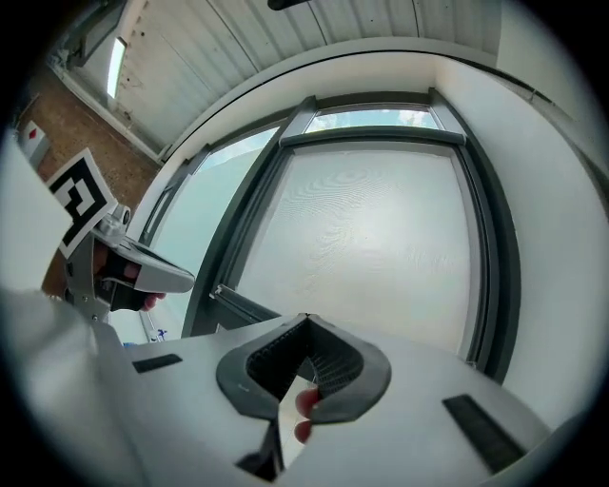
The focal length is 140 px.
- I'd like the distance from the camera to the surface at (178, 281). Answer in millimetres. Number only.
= 116
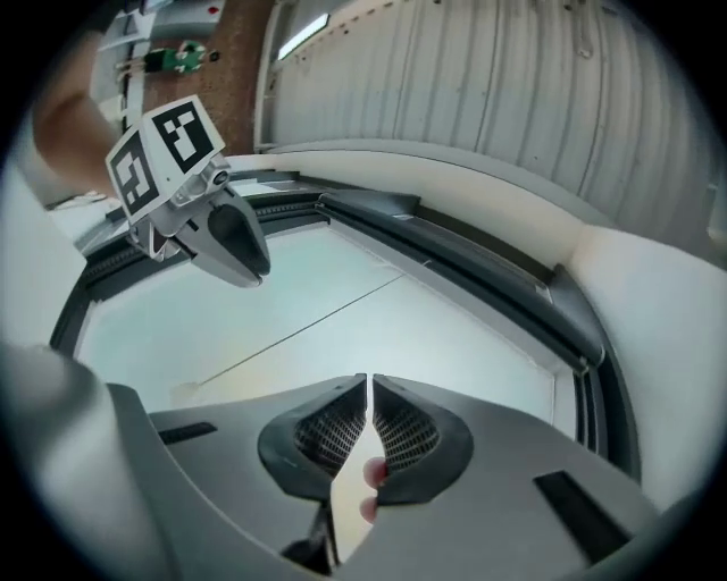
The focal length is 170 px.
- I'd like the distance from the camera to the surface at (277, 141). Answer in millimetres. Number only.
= 2116
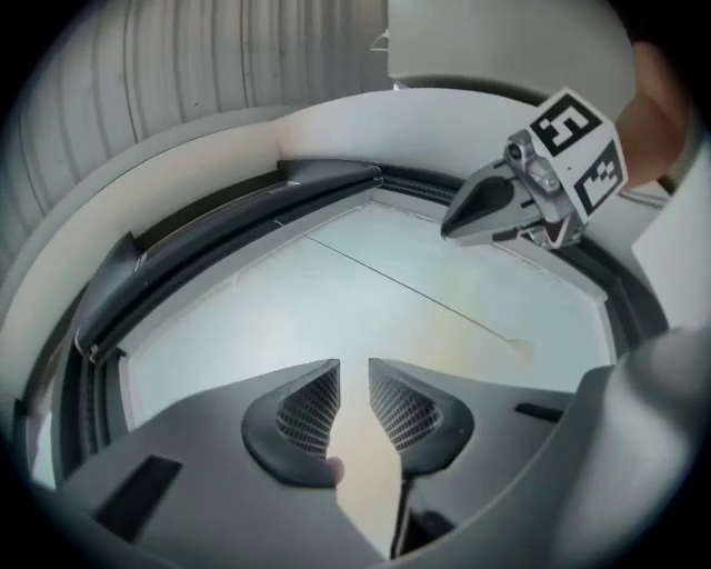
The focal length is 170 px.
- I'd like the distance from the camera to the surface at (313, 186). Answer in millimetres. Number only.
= 333
